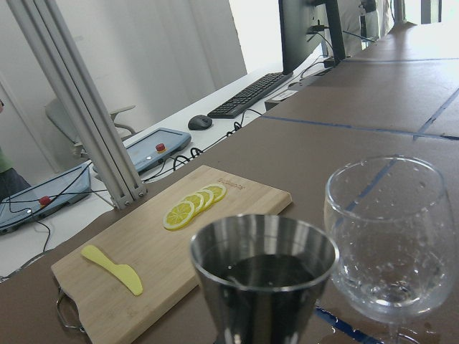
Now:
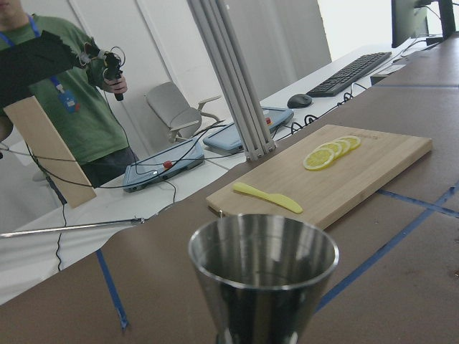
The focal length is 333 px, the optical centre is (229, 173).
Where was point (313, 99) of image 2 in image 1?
[213, 121]
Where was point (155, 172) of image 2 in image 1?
[29, 210]
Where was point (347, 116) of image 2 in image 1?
[228, 153]
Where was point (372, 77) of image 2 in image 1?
[266, 103]
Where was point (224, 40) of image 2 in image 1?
[68, 78]
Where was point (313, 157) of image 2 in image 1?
[174, 212]
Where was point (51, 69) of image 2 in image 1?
out of view
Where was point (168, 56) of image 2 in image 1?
hidden
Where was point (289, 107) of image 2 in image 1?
[189, 128]
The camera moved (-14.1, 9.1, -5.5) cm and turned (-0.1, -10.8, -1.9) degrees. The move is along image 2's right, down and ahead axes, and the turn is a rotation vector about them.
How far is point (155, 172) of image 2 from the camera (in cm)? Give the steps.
Same point in image 1: (29, 210)
Lens distortion: small
Without the rotation = (29, 210) rotated by (0.1, 10.8, 1.9) degrees = (106, 201)
Shift in x = 106 − 155 = -49 px
Pixels from centre = 106 − 229 = -123 px
Depth = (focal length × move right − pixels from centre × move ahead) / shift = (333 × (-14.1) − (-123) × (-5.5)) / (-49) = (-4695.3 − 676.5) / (-49) = -5371.8 / (-49) = 109.6 cm
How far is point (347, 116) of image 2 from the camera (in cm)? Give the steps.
Same point in image 1: (228, 153)
Lens distortion: small
Without the rotation = (228, 153) rotated by (0.1, 10.8, 1.9) degrees = (292, 153)
Shift in x = 292 − 347 = -55 px
Pixels from centre = 292 − 229 = 63 px
Depth = (focal length × move right − pixels from centre × move ahead) / shift = (333 × (-14.1) − 63 × (-5.5)) / (-55) = (-4695.3 − (-346.5)) / (-55) = -4348.8 / (-55) = 79.1 cm
